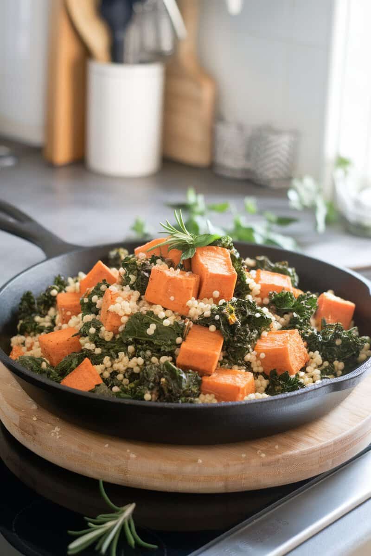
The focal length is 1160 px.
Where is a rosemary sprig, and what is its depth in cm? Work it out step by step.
Pixel: (184, 238)
Opposite edges: (159, 232), (212, 242)
Span in the image = √((212 - 159)² + (242 - 232)²) = 54 px
Real span ≈ 3.9 cm
Distance from the camera = focal length × real span / span in the image = 1160 × 3.9 / 54 = 83.8 cm
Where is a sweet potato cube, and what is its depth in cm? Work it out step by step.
Pixel: (214, 272)
Opposite edges: (206, 247), (226, 300)
Span in the image = √((226 - 206)² + (300 - 247)²) = 57 px
Real span ≈ 4.1 cm
Distance from the camera = focal length × real span / span in the image = 1160 × 4.1 / 57 = 83.4 cm
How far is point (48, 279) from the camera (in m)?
0.96
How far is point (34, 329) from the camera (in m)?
0.89
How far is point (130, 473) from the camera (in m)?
0.78
